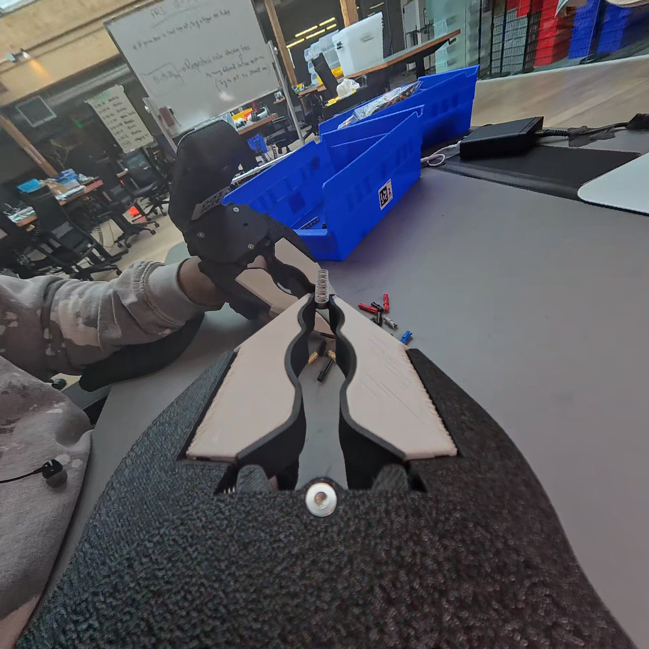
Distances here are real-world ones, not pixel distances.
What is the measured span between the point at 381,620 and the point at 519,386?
0.608ft

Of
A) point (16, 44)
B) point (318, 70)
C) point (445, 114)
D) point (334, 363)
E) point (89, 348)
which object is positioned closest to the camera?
point (334, 363)

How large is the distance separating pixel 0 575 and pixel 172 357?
20.1 cm

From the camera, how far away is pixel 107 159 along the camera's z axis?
11.511 ft

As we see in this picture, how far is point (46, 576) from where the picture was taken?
0.615ft

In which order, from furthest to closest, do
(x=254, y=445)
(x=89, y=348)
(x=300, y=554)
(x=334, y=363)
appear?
(x=89, y=348) > (x=334, y=363) > (x=254, y=445) > (x=300, y=554)

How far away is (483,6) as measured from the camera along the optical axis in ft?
12.609

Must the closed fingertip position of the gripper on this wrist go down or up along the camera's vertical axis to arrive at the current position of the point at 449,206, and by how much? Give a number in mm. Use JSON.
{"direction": "up", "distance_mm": 152}

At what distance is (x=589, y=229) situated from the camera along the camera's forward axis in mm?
260

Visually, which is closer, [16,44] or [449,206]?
[449,206]

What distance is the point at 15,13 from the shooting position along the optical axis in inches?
158.52

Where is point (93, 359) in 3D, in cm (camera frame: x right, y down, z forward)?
(-30.3, 4.6, 35.7)

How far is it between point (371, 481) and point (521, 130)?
0.541m

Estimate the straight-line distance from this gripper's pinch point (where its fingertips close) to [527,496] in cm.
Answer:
11.6

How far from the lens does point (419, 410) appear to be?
0.243 feet

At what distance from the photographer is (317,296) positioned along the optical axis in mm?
135

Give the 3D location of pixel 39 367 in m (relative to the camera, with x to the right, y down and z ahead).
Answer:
(-0.357, 0.054, 0.340)

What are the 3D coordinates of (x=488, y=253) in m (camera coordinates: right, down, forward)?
(0.171, -0.074, 0.284)

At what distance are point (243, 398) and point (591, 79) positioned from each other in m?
4.368

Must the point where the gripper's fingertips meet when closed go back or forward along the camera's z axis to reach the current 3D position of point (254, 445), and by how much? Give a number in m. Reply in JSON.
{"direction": "back", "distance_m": 0.088}

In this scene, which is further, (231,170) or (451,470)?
(231,170)

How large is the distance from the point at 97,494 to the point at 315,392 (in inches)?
8.01

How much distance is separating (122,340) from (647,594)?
44.9cm

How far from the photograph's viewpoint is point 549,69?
11.395ft

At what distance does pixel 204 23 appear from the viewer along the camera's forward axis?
5.686 ft

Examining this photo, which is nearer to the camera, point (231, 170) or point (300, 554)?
point (300, 554)

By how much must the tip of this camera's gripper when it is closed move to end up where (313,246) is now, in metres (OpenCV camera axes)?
(-0.014, -0.087, 0.203)
